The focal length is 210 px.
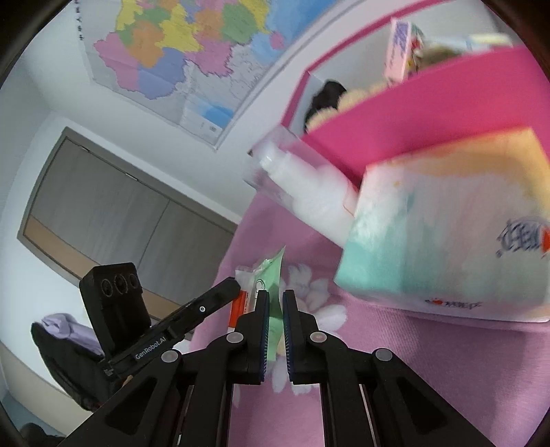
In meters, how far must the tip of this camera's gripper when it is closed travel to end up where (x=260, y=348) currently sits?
0.061

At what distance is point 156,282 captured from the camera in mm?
1210

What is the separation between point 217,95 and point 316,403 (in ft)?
1.841

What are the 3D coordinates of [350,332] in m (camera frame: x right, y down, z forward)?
(0.053, 0.066, 0.137)

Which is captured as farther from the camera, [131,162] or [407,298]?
[131,162]

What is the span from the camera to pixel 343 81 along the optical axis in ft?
0.676

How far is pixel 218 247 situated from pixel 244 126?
40.47 inches

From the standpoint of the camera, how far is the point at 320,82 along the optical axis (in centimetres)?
21.7

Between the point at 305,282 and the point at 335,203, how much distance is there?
94 mm

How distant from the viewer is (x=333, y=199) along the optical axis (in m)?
0.125

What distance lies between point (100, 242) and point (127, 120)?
0.814 metres

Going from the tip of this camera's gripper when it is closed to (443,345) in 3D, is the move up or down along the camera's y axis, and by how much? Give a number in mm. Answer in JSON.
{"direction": "down", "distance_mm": 21}

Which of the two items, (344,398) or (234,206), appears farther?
(234,206)

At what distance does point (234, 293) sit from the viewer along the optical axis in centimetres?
17.3

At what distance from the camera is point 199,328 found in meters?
0.391

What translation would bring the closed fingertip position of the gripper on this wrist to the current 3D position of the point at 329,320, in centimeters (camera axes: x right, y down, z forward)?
(3.9, 2.5, 2.3)

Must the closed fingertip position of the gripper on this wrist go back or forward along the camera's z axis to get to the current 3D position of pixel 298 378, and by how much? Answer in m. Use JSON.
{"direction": "back", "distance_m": 0.068}

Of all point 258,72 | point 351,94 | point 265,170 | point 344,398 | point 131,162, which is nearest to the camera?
point 344,398

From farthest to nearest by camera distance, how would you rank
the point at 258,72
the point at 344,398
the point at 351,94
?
the point at 258,72 → the point at 351,94 → the point at 344,398

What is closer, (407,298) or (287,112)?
(407,298)

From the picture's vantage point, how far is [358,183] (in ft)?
0.462

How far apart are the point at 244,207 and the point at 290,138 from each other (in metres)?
1.100

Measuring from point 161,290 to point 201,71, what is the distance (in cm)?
128.4

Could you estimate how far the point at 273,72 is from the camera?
29.0 centimetres

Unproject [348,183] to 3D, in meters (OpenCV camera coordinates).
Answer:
(0.047, -0.037, 0.129)

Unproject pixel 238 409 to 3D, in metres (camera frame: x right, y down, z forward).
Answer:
(-0.043, 0.190, 0.180)

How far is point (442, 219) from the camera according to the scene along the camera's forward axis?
65 mm
